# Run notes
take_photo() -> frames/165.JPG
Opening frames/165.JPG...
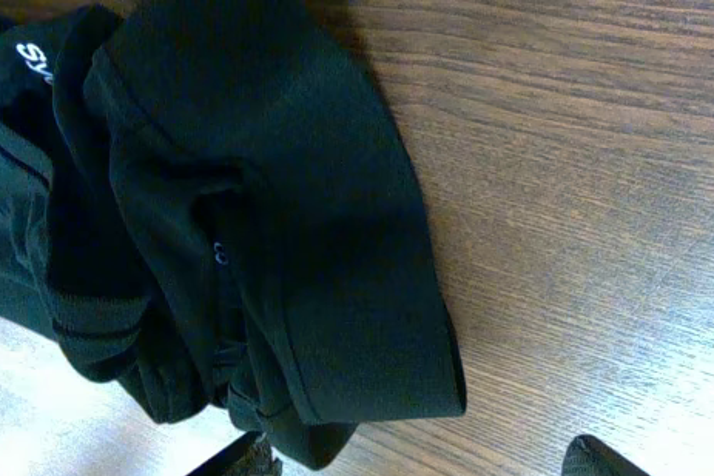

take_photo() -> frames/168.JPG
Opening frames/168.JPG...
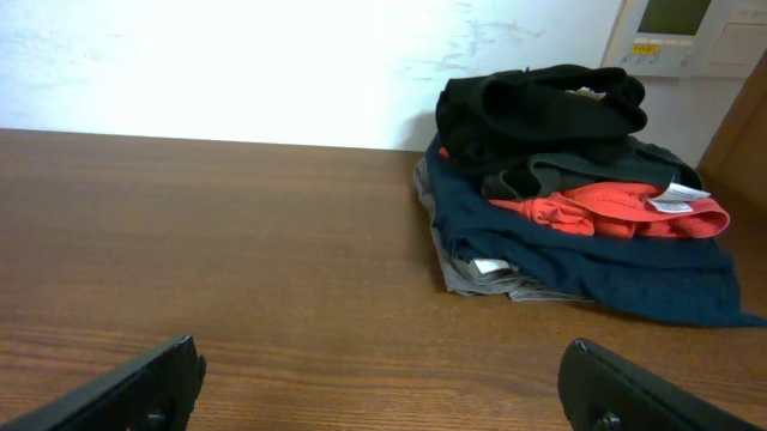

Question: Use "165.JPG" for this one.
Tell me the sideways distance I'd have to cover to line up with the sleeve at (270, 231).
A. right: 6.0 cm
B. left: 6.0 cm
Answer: B. left: 6.0 cm

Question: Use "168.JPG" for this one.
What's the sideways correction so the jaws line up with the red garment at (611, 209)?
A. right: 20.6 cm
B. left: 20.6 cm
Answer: A. right: 20.6 cm

